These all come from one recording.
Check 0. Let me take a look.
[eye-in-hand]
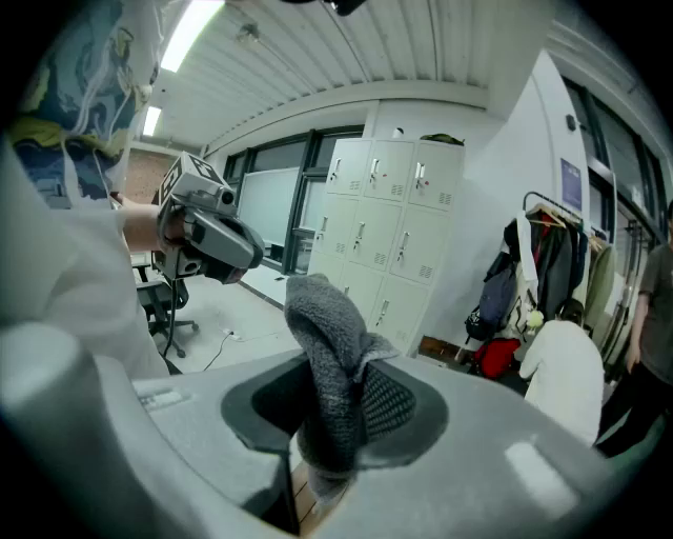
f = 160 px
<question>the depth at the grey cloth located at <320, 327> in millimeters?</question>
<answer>87 millimeters</answer>
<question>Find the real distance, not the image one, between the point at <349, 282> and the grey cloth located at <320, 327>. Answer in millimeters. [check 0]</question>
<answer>1042 millimeters</answer>
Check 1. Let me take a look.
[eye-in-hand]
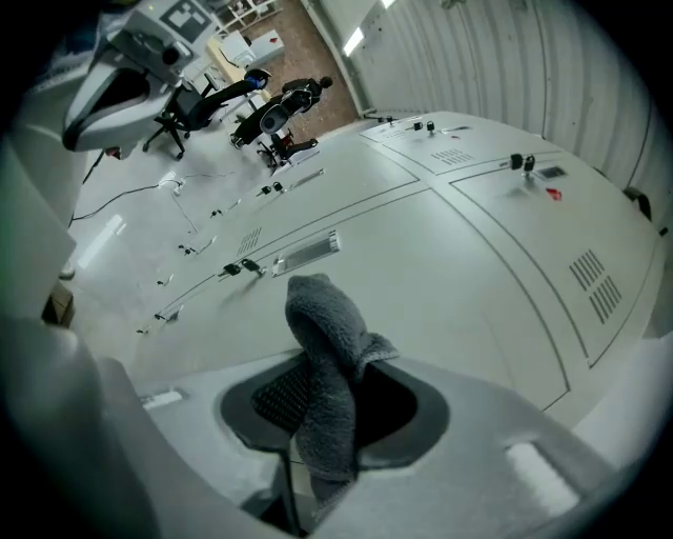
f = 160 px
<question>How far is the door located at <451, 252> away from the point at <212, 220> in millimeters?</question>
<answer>1106 millimeters</answer>
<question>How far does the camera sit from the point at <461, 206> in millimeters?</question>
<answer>156 millimeters</answer>
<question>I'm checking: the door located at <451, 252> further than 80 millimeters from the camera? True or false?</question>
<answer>true</answer>
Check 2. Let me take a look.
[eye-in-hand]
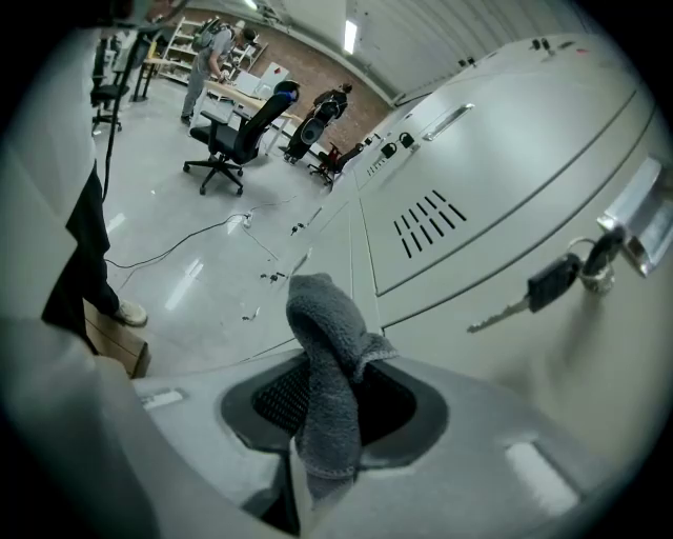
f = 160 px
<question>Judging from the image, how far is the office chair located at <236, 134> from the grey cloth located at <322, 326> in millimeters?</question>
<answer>1624 millimeters</answer>
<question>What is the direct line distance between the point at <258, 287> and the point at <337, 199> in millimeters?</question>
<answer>902 millimeters</answer>
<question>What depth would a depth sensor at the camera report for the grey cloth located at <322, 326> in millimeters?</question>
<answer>88 millimeters</answer>
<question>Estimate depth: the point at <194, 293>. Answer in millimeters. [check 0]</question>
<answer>1885 millimeters</answer>
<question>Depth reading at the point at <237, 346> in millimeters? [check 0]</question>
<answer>1264 millimeters</answer>
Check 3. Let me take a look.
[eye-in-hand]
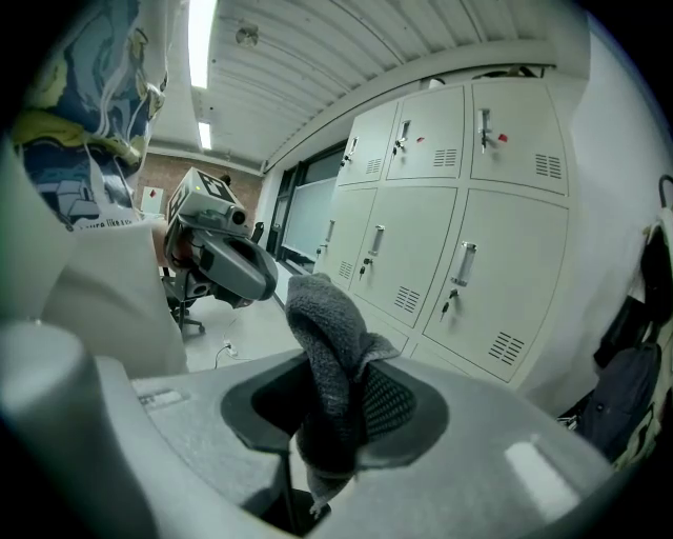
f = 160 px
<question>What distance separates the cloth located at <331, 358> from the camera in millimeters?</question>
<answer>84 millimeters</answer>
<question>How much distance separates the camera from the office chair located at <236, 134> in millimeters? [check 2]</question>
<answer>924 millimeters</answer>
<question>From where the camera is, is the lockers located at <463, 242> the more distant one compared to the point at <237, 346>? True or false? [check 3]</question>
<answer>false</answer>
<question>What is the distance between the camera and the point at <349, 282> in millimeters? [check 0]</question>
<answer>1123 millimeters</answer>
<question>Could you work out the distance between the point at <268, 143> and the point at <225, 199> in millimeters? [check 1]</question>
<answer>2667 millimeters</answer>
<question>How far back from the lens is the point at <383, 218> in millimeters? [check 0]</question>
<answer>978 millimeters</answer>
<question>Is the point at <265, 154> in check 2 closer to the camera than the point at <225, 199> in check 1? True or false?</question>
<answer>false</answer>
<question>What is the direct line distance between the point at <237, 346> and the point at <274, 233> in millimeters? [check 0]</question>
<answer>2030 millimeters</answer>
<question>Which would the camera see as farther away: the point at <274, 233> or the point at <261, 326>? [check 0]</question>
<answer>the point at <274, 233></answer>
